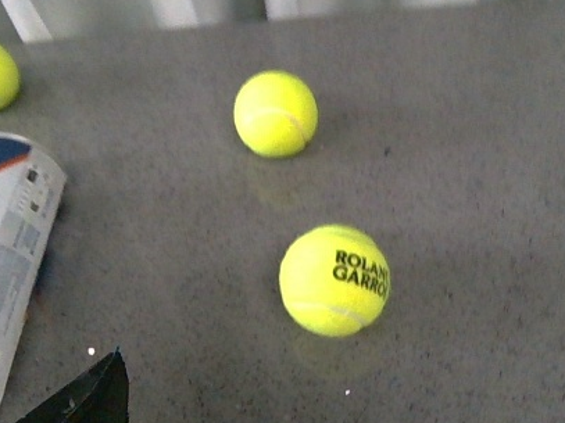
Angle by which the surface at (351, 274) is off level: 28 degrees
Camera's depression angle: 47 degrees
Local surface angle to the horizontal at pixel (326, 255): 8 degrees
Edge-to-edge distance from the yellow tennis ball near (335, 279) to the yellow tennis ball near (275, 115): 120 millimeters
